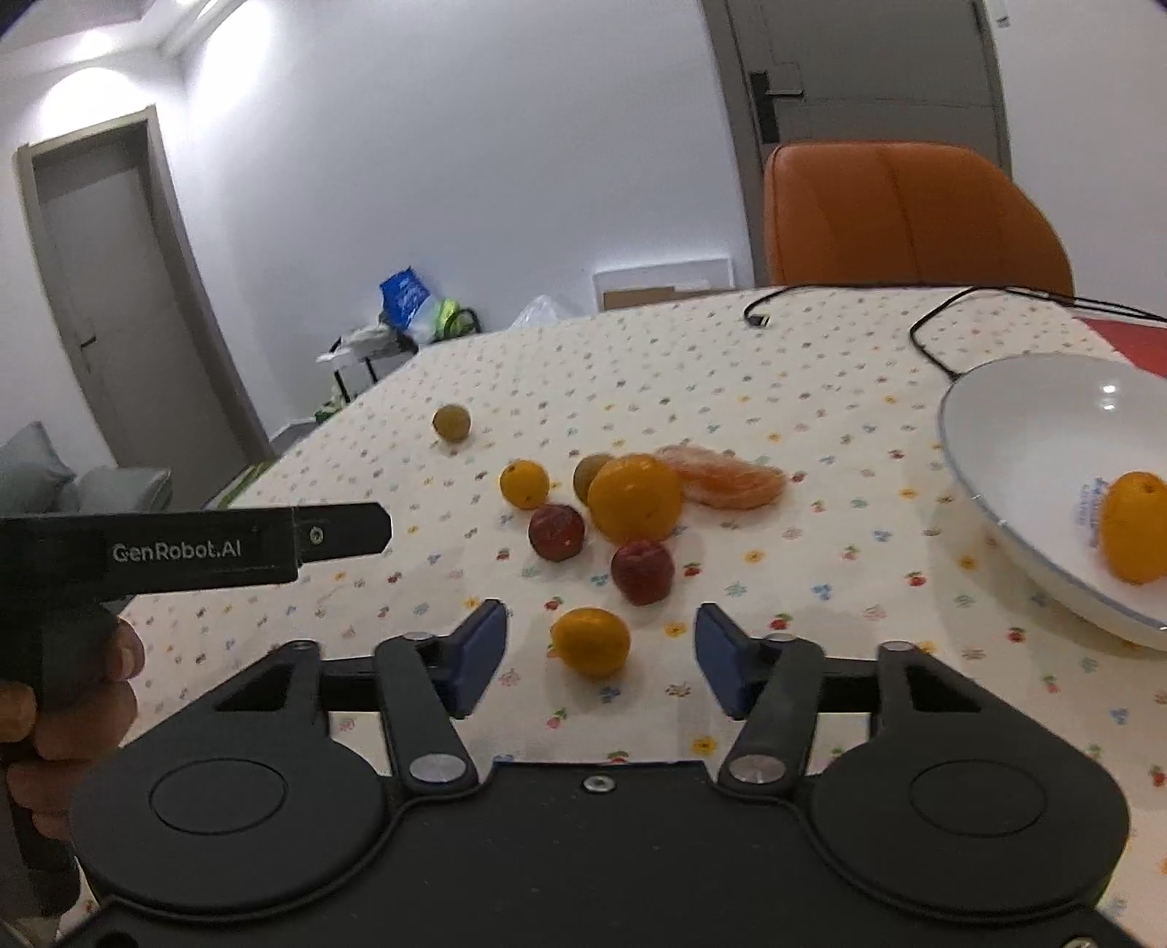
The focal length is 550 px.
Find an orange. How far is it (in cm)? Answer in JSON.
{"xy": [634, 495], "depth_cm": 21.6}
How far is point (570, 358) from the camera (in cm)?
45.4
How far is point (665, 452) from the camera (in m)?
0.250
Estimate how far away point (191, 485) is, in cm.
206.4
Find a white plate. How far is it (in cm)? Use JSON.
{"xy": [1030, 429], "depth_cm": 20.8}
